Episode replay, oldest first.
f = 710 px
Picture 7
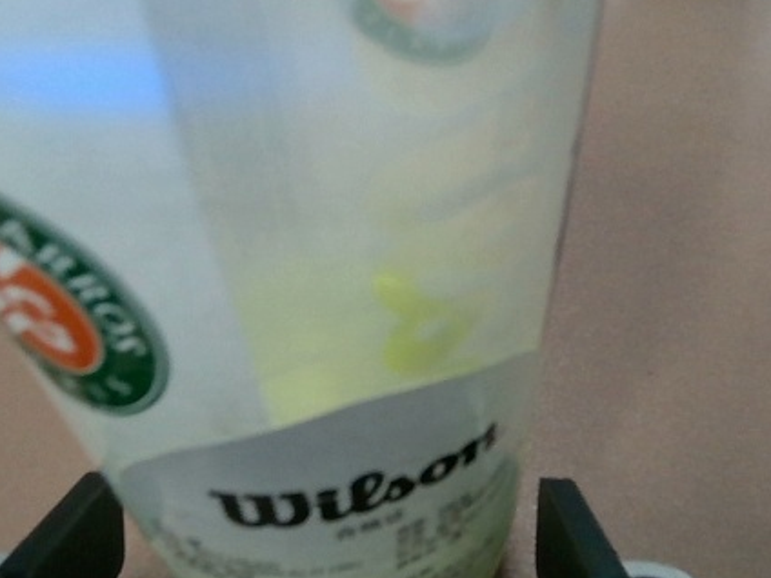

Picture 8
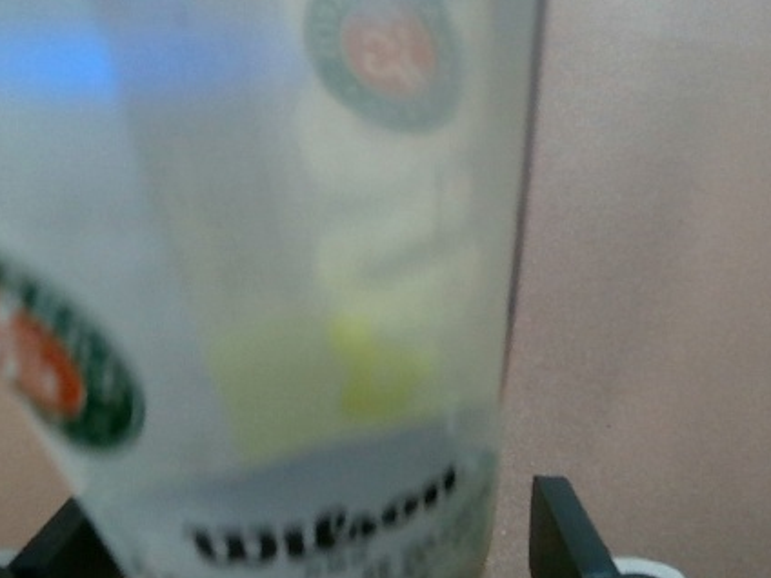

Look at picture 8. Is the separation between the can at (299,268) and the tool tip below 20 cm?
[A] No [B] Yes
B
